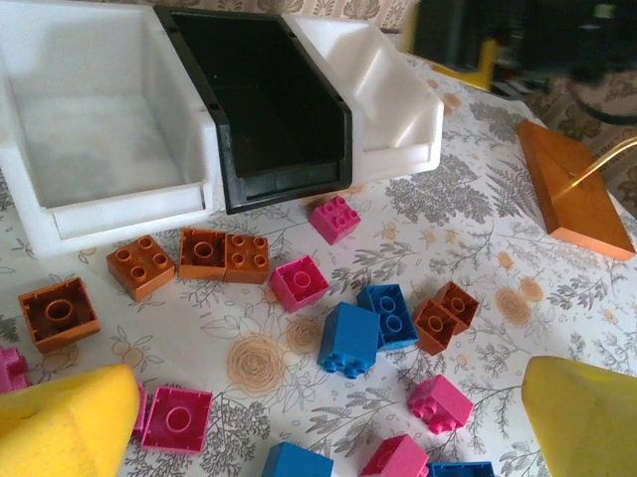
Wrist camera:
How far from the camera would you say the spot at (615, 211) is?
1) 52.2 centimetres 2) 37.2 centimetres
1) 52.2 centimetres

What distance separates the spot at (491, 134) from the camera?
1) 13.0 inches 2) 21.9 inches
2) 21.9 inches

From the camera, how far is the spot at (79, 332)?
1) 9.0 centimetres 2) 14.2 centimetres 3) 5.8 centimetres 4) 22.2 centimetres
4) 22.2 centimetres

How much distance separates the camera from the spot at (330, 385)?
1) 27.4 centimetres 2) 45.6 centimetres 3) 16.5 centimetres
1) 27.4 centimetres

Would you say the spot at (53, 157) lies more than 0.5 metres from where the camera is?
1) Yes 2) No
2) No

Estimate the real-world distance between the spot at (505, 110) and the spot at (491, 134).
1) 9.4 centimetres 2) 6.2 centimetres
1) 9.4 centimetres

